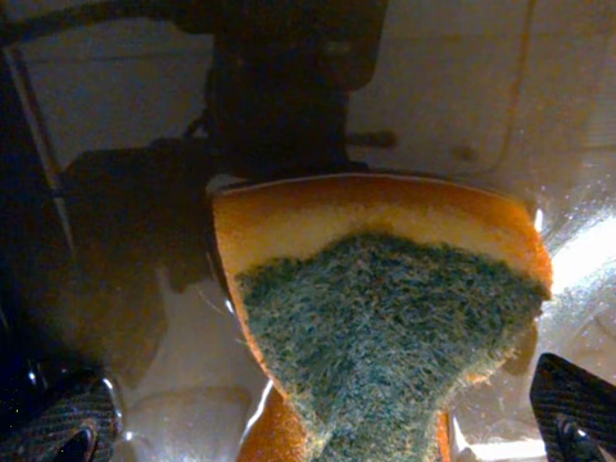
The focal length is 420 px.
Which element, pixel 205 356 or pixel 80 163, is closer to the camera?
pixel 80 163

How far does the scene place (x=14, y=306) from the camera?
0.087 m

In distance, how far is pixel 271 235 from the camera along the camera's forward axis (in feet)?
0.250

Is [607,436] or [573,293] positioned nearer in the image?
[607,436]

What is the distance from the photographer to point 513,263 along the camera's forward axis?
7.4 centimetres

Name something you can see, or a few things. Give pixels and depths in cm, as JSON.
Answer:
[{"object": "sponge", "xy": [393, 320], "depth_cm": 7.3}]

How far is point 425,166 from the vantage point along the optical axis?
7.8cm

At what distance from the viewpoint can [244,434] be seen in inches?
4.06

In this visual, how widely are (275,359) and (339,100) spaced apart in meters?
0.047

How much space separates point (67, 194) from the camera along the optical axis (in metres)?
0.077

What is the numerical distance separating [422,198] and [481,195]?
0.013m

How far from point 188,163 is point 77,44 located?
0.024 metres

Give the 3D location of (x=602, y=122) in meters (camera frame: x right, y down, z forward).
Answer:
(0.056, -0.021, 0.075)

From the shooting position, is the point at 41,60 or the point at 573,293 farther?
the point at 573,293

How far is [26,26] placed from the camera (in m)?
0.065

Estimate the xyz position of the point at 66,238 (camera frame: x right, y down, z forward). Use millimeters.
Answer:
(-46, 1, 81)

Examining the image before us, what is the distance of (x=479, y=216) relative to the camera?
0.077 meters

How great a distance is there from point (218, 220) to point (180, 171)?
0.011 metres
